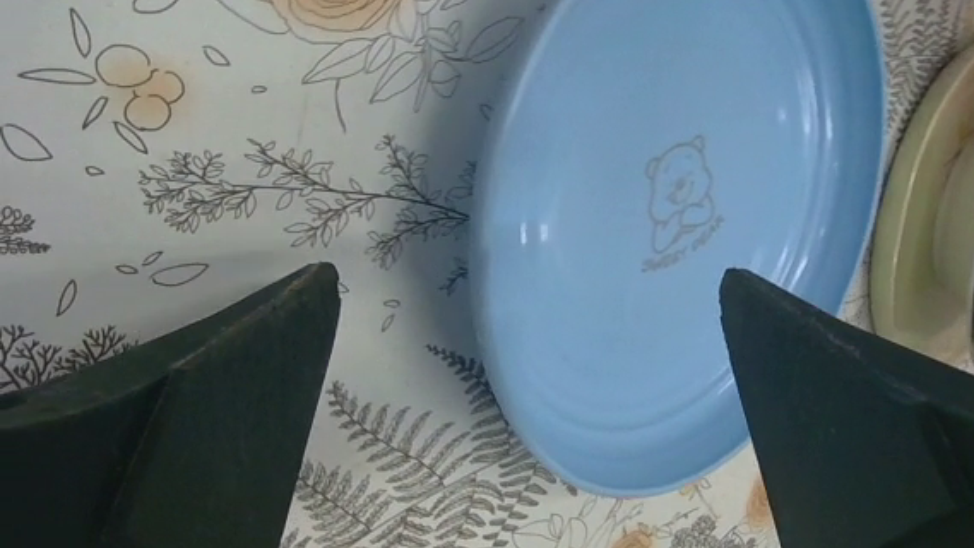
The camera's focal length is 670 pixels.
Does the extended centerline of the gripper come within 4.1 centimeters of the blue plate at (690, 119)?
No
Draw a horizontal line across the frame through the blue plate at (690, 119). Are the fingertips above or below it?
Below
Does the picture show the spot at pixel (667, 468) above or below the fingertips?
Below
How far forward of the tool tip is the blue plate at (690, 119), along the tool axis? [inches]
About 4 inches
